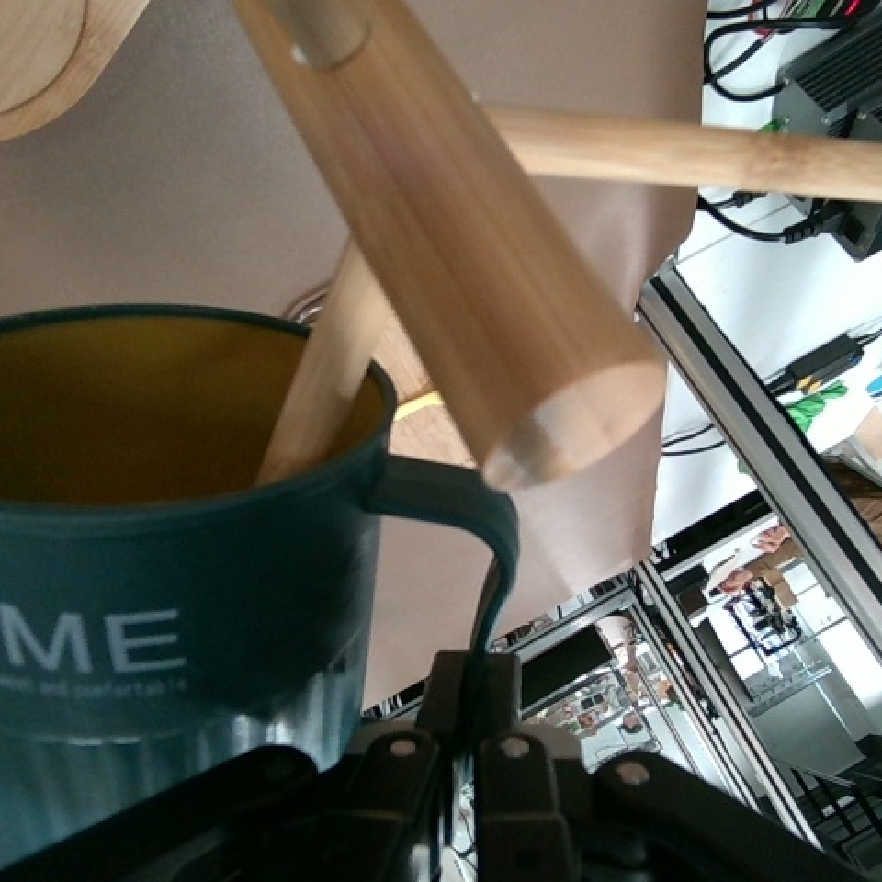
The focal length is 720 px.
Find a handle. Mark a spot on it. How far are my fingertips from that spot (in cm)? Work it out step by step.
Where the fingertips would meet: at (475, 718), depth ≈ 16.4 cm
Handle: at (544, 372), depth ≈ 7.2 cm
Ahead = object depth - fingertip depth = 7.2 - 16.4 = -9.2 cm
Right of the fingertips ≈ 1.3 cm
Down from the fingertips ≈ -7.0 cm
Total distance = sqrt(ahead^2 + right^2 + down^2) = sqrt((-9.2)^2 + 1.3^2 + (-7.0)^2) = 11.6 cm
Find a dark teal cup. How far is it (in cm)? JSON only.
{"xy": [144, 616], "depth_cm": 9.5}
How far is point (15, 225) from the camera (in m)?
0.333
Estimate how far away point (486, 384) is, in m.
0.074
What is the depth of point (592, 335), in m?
0.073
